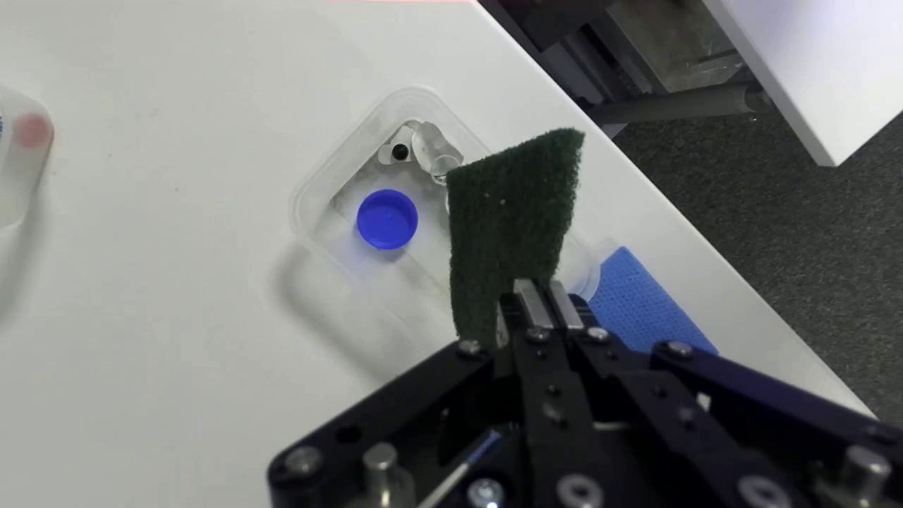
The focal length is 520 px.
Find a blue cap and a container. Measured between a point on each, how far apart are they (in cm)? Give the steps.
Blue cap: pixel (386, 212), depth ≈ 33.4 cm
Container: pixel (26, 128), depth ≈ 30.6 cm
Difference across the image ≈ 21.5 cm
Depth difference = 33.4 − 30.6 = 2.8 cm
Straight-line distance = √(difference across the image² + depth difference²) = √(21.5² + 2.8²) = 21.7 cm
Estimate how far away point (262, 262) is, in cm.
34.1
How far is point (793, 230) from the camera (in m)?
1.335
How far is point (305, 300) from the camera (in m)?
0.350
